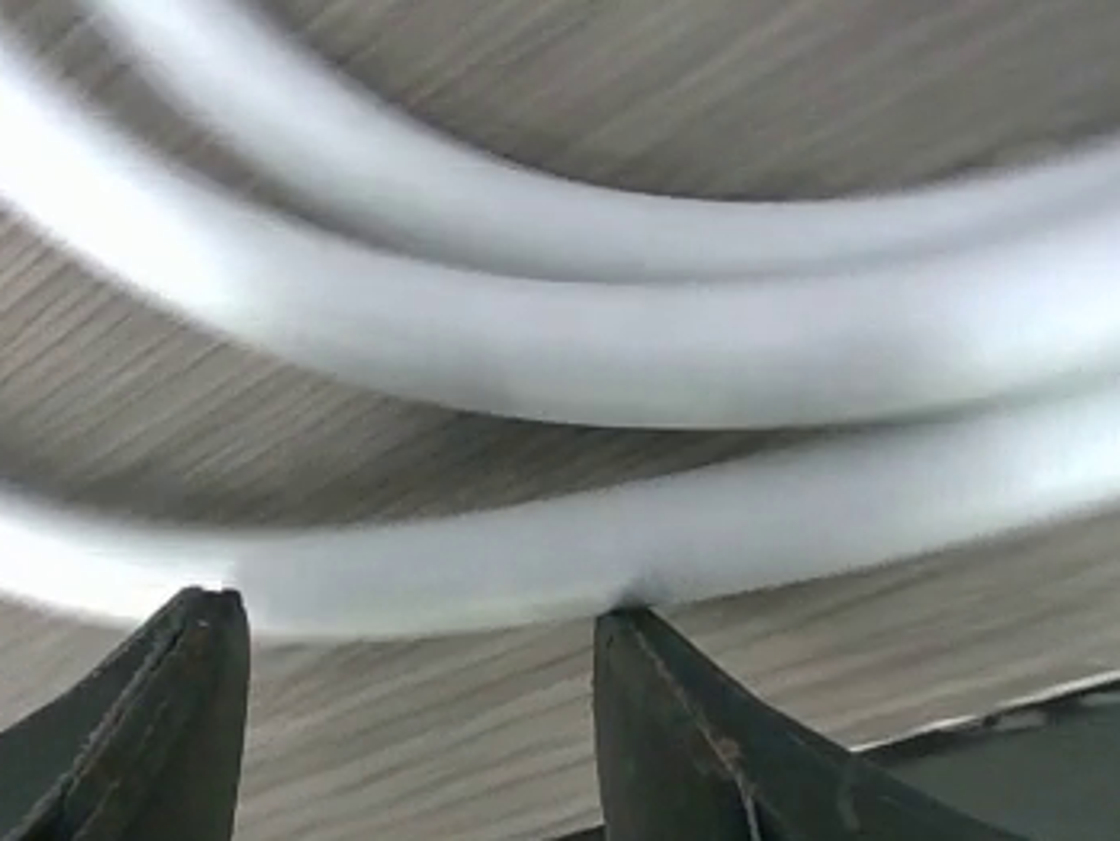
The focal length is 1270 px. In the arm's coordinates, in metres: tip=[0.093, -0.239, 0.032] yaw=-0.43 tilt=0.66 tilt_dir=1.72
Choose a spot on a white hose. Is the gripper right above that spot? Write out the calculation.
White hose: pixel (884, 492)
Where the gripper would land: (449, 600)
Offset right in the image ≈ 0.050 m
Offset up in the image ≈ 0.022 m
Image right, in the arm's axes = (cos(yaw), sin(yaw)) = (cos(-0.43), sin(-0.43)) = (0.909, -0.417)
Image up, in the arm's axes = (-sin(yaw), cos(yaw)) = (0.417, 0.909)
Move = offset right · image right + offset up · image up = 0.050 · (0.909, -0.417) + 0.022 · (0.417, 0.909) = (0.055, -0.001) m
Goal = tip + move = (0.093, -0.239) + (0.055, -0.001) = (0.148, -0.240) m
Distance to move = √(0.055² + (-0.001)²) = 0.055 m
Lined up (within 0.02 m)? 0.055 ≥ 0.02, so no
